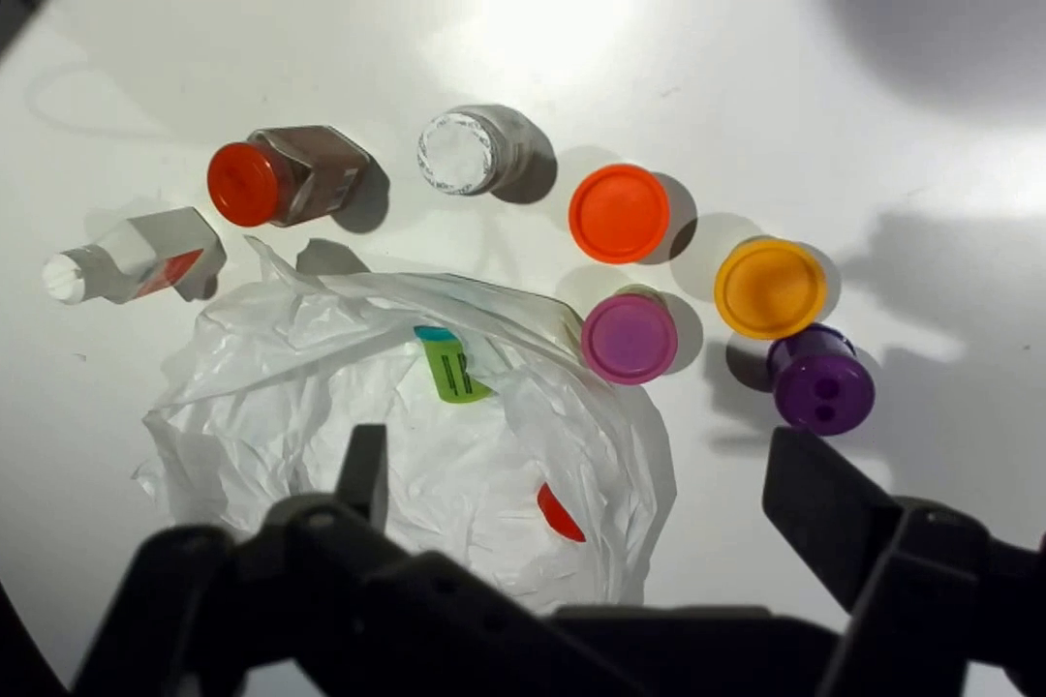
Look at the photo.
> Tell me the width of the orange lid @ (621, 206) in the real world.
Looks like 0.051 metres.
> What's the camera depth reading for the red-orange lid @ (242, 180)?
The red-orange lid @ (242, 180) sits about 0.370 metres away.
